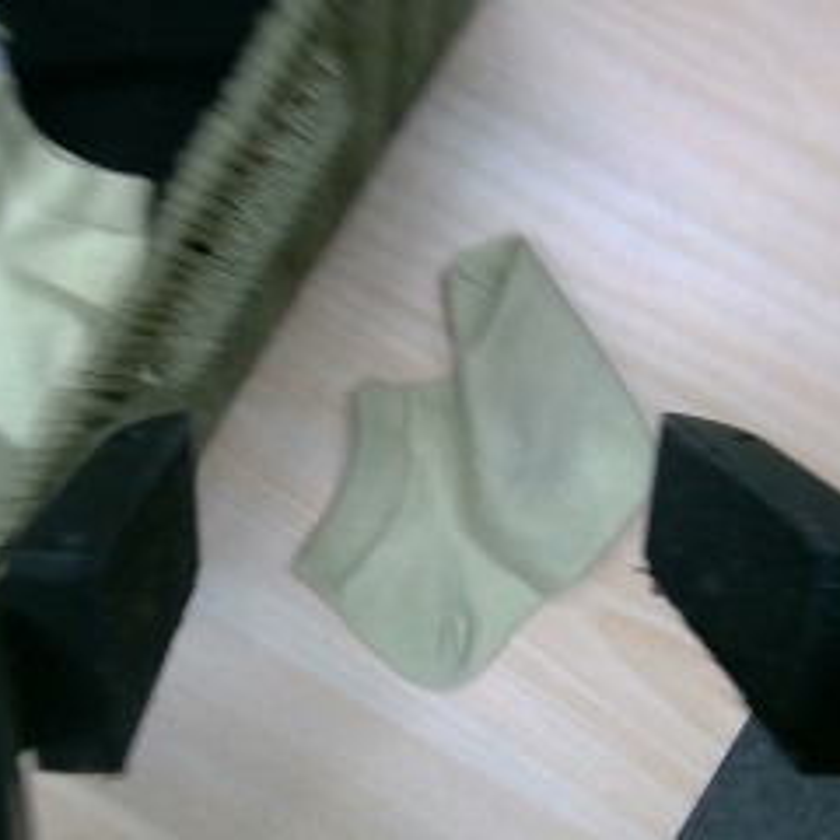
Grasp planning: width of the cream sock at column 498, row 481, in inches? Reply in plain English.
The cream sock at column 498, row 481 measures 4.7 in across.
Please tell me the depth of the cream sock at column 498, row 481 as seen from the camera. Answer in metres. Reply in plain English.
Measured from the camera, the cream sock at column 498, row 481 is 0.244 m away.
